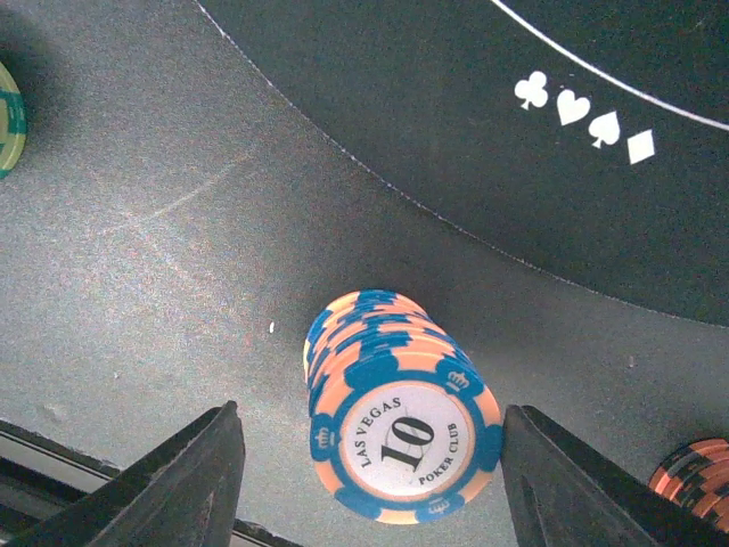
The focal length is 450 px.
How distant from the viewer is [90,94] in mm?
115

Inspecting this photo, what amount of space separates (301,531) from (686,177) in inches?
6.08

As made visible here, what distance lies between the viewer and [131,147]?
0.388ft

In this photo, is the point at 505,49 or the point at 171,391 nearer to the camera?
the point at 505,49

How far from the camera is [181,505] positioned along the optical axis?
6.7cm

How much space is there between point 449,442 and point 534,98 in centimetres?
8.6

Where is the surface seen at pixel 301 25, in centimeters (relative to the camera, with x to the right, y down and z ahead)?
(-1.5, -6.2, 11.0)

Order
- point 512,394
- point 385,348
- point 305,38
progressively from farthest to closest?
point 512,394, point 305,38, point 385,348

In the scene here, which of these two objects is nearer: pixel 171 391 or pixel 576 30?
pixel 576 30

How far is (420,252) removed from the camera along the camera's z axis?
0.124m

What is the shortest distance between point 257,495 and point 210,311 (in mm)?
62

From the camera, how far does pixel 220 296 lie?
127 mm

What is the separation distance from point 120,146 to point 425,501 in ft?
0.379

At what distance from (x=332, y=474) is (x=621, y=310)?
0.307 feet

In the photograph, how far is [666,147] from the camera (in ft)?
0.379

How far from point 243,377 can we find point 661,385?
0.410 ft

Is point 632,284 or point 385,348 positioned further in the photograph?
point 632,284

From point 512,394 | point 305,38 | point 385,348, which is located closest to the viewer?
point 385,348

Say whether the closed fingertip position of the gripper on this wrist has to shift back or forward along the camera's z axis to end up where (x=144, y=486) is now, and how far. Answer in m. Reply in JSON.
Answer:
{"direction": "back", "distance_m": 0.036}

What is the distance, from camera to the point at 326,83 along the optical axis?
0.370ft

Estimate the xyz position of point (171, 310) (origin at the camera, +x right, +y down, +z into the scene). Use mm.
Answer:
(-54, 10, 128)

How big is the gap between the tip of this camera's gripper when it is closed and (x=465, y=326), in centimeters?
4.7

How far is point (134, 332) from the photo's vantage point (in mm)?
129

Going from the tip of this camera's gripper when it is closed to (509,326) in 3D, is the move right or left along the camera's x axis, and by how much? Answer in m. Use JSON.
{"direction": "right", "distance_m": 0.040}

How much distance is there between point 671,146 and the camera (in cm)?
11.5

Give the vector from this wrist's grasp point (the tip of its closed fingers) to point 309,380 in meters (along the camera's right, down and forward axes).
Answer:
(-0.015, -0.008, 0.012)

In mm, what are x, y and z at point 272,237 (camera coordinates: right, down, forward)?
(-24, -10, 123)
